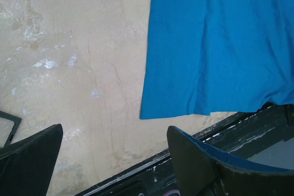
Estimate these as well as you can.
Input: What lateral correction lines the TCP up with the garment at column 217, row 53? Roughly is fine.
Output: Maybe 20 cm to the right.
Input: What's the depth of the garment at column 217, row 53 in this frame? Roughly is fine.
Output: Close to 37 cm.
